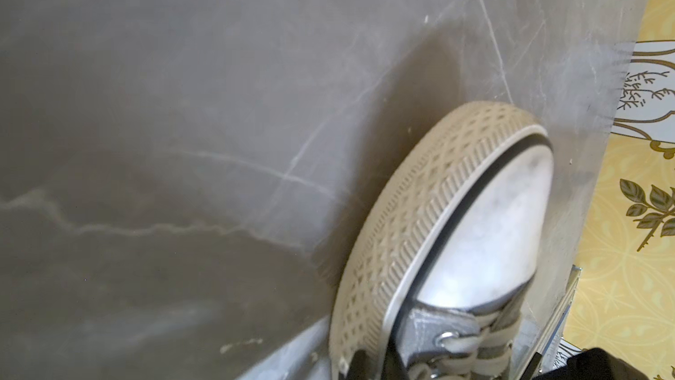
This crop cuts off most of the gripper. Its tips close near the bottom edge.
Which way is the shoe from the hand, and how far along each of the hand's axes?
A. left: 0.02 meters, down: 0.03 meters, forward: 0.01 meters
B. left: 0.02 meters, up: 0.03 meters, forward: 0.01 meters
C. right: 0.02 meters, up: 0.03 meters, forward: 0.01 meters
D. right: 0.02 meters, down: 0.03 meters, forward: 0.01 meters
C
